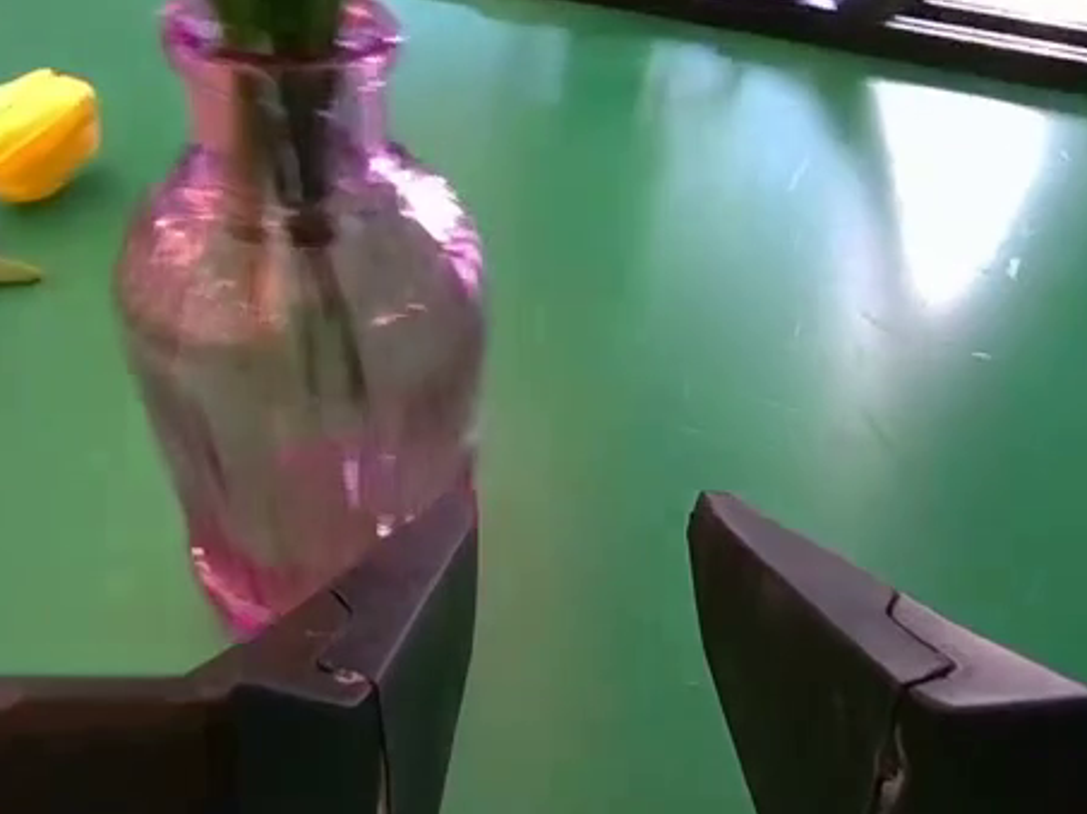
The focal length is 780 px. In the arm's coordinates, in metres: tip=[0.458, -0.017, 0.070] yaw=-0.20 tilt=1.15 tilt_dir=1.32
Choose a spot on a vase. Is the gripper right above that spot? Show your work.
Vase: at (301, 265)
Going straight down, the gripper lands at: (531, 746)
Offset right in the picture ~ -0.044 m
Offset up in the picture ~ 0.029 m
Picture right, in the arm's axes = (cos(yaw), sin(yaw)) = (cos(-0.20), sin(-0.20)) = (0.980, -0.199)
Picture up, in the arm's axes = (-sin(yaw), cos(yaw)) = (0.199, 0.980)
Move = offset right * picture right + offset up * picture up = -0.044 * (0.980, -0.199) + 0.029 * (0.199, 0.980) = (-0.037, 0.037) m
New position = tip + move = (0.458, -0.017) + (-0.037, 0.037) = (0.421, 0.020) m
Distance to move = sqrt((-0.037)**2 + 0.037**2) = 0.052 m
Lined up (within 0.02 m)? 0.052 >= 0.02, so no
